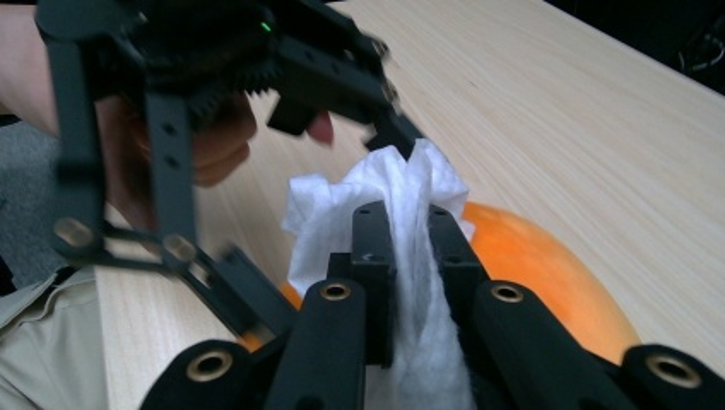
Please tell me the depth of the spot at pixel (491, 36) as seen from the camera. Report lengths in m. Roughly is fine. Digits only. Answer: 0.45
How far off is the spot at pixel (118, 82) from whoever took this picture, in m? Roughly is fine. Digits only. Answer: 0.12
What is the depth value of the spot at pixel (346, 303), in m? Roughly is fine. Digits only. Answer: 0.07
